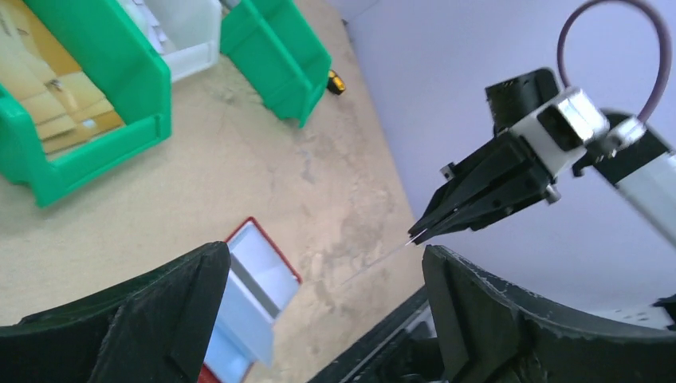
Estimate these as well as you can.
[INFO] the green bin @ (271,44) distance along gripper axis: 0.350m
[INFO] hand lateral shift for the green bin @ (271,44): left 0.082m
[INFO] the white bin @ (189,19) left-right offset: left 0.158m
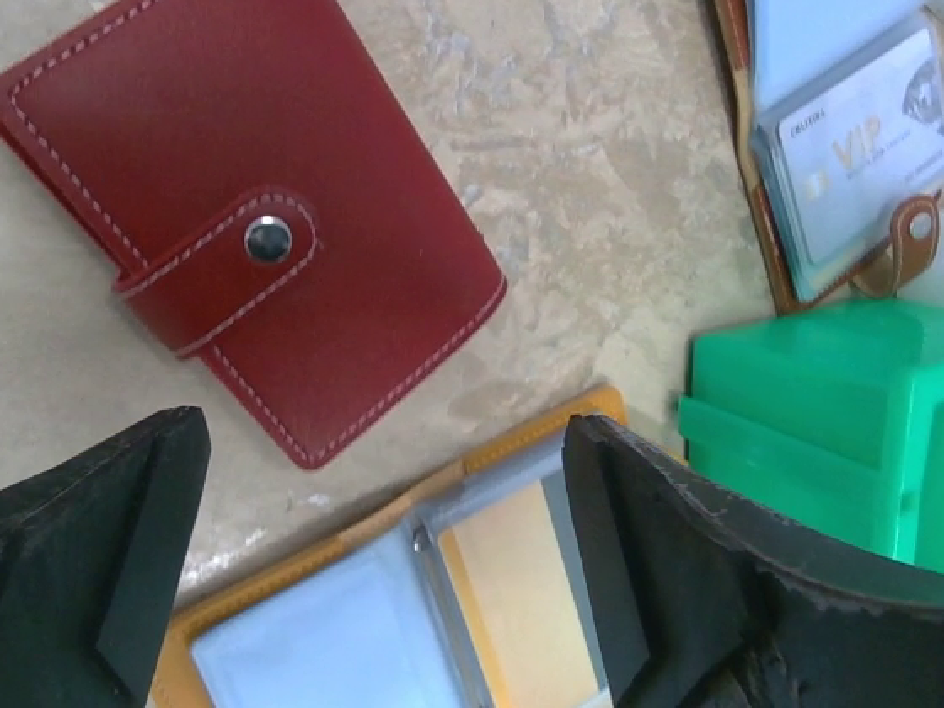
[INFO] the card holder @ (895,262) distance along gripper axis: 0.110m
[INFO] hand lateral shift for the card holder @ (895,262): right 0.184m
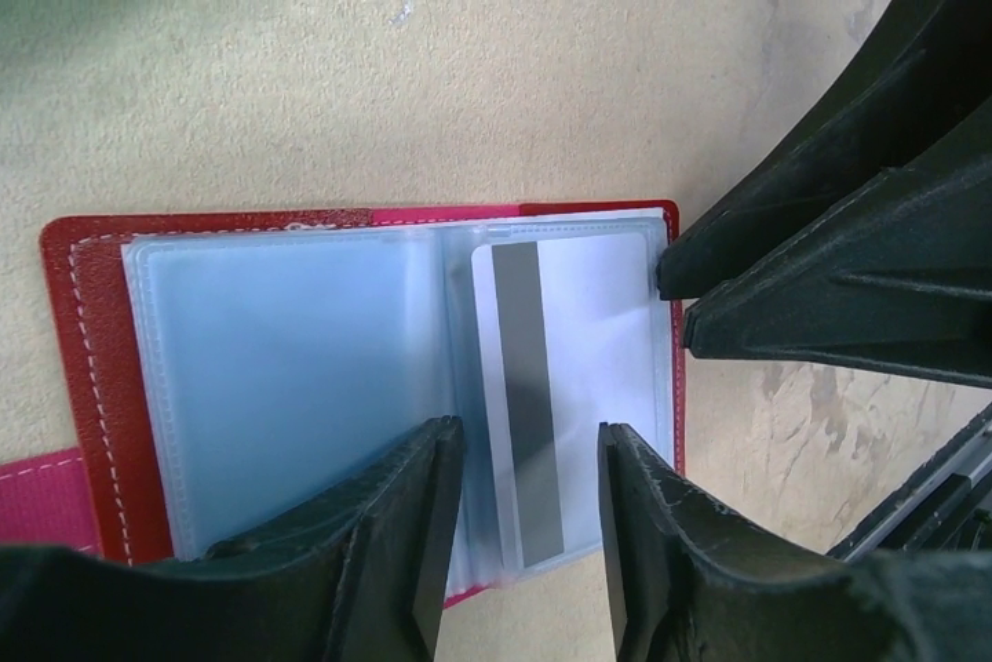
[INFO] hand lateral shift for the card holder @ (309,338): left 0.046m
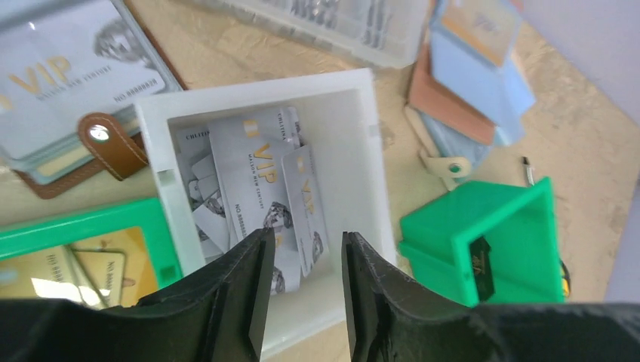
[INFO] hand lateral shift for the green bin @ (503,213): right 0.148m
